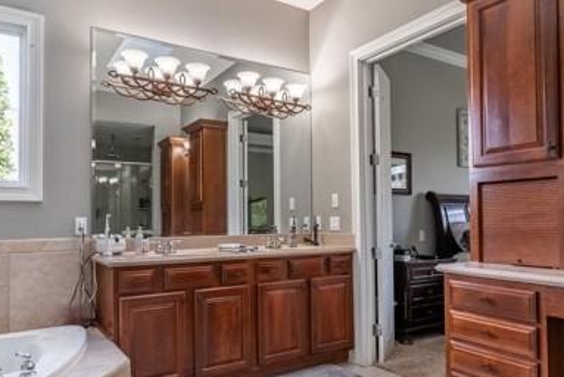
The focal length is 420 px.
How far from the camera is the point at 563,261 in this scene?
1.88m

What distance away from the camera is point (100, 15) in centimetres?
297

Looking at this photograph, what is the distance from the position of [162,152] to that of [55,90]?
0.80 meters

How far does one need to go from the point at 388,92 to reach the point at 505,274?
228cm

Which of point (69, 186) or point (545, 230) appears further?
point (69, 186)

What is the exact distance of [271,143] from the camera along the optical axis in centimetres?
375

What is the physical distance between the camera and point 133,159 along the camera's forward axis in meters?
3.00

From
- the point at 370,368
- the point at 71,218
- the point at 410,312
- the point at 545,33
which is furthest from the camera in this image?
the point at 410,312

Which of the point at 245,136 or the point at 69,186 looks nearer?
the point at 69,186

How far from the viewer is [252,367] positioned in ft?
9.13

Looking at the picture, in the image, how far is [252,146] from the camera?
365cm

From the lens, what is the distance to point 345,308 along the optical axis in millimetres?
3268

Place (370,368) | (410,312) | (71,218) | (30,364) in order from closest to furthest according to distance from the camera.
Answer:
(30,364), (71,218), (370,368), (410,312)

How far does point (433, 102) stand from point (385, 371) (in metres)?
3.00

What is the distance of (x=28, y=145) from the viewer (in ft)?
8.58

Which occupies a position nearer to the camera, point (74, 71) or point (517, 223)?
point (517, 223)

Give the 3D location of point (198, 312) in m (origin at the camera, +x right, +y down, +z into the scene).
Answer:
(-0.53, 0.79, 2.59)

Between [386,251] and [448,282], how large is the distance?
4.64 feet

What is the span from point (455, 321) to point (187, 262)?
154 cm

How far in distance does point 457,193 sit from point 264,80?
102 inches

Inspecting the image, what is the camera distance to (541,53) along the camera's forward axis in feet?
6.57

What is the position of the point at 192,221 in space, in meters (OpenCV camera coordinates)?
(-0.69, 0.26, 3.21)

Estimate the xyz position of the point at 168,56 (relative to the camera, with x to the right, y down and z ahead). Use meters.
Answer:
(-0.85, -0.98, 3.22)
